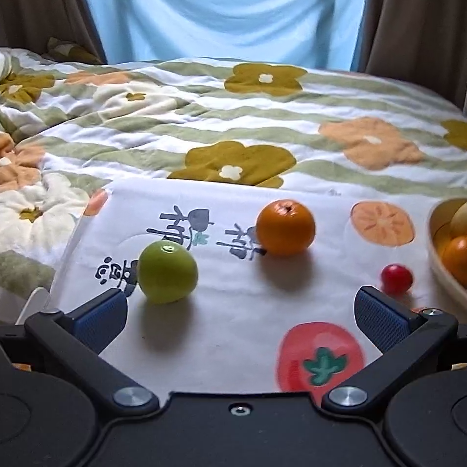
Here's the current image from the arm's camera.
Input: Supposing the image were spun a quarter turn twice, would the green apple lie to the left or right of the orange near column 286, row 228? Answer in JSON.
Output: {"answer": "right"}
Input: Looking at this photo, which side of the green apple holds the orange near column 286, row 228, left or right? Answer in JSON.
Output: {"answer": "right"}
